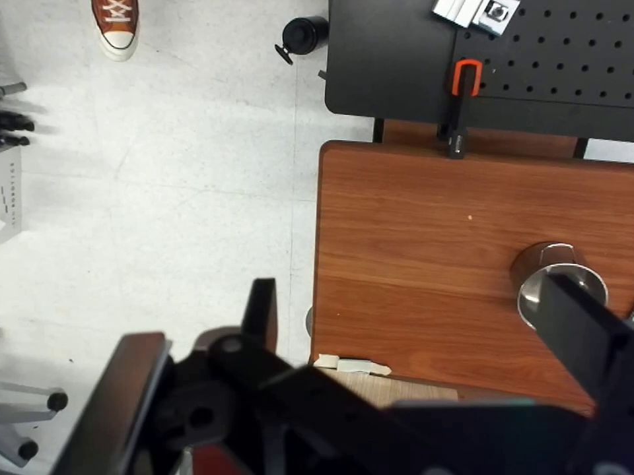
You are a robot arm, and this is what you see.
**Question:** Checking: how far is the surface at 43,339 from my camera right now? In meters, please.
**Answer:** 1.861 m

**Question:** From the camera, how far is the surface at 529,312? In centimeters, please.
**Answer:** 59.2 cm

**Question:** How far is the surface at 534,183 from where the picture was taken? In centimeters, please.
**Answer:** 57.4 cm

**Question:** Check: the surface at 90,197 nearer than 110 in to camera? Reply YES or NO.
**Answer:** YES

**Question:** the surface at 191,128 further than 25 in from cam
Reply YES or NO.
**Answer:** YES

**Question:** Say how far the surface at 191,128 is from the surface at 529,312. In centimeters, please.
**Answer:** 109.1 cm

